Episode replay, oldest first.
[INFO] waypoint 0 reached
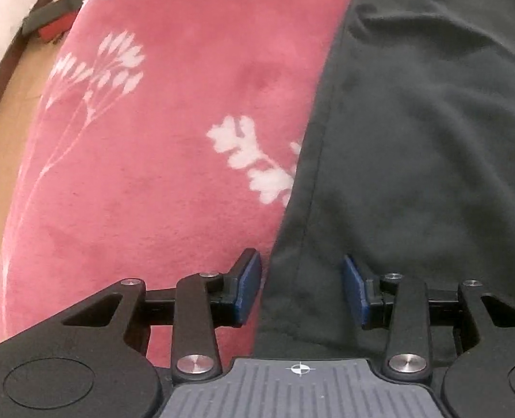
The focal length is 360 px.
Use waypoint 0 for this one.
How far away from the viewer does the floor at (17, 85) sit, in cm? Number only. 90.5
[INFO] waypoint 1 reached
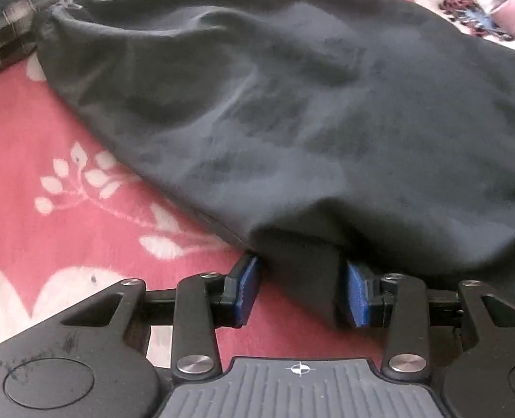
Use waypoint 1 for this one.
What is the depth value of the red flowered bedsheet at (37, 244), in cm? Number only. 20.3
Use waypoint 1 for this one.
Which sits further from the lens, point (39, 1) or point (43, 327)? point (39, 1)
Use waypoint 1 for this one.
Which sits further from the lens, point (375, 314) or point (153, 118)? point (153, 118)
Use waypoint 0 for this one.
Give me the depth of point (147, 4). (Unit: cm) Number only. 26.0
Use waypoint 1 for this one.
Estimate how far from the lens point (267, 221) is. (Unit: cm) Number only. 15.0
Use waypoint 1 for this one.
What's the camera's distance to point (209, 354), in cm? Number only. 7.0
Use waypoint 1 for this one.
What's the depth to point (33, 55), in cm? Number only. 30.0
